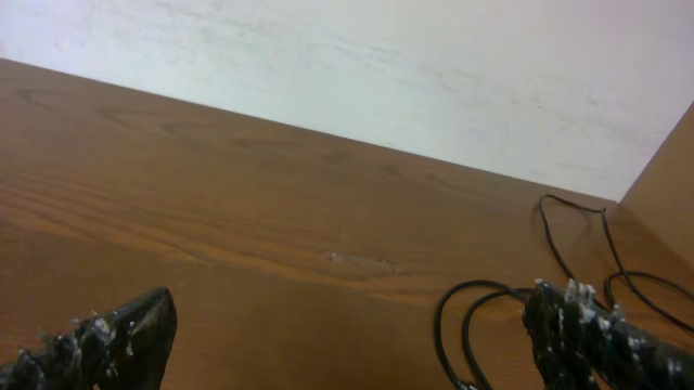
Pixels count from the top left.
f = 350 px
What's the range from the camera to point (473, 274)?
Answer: That's 0.383 meters.
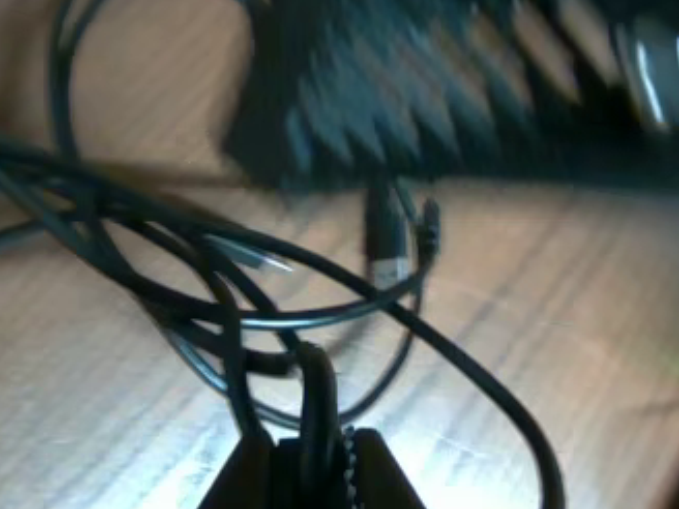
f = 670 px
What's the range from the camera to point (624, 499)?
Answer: That's 0.307 meters.
